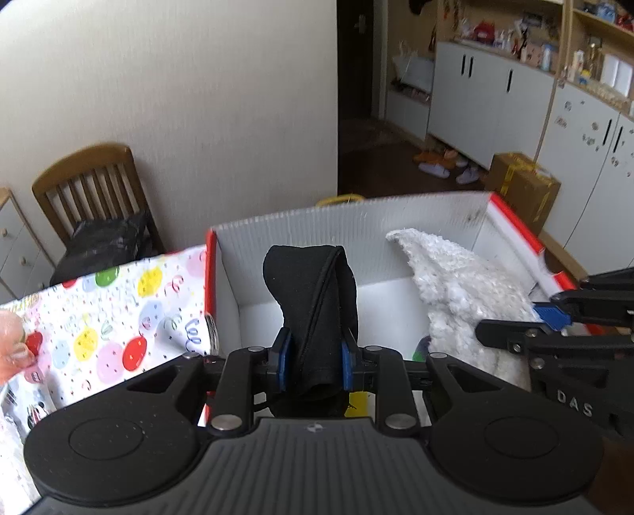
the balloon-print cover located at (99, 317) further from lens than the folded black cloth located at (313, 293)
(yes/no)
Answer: yes
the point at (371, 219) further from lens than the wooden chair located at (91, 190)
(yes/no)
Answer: no
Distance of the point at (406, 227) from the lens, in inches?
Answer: 10.9 in
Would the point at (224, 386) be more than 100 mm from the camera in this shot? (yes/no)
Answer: no
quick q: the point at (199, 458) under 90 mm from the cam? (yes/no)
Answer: yes
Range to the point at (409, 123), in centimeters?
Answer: 230.2 cm
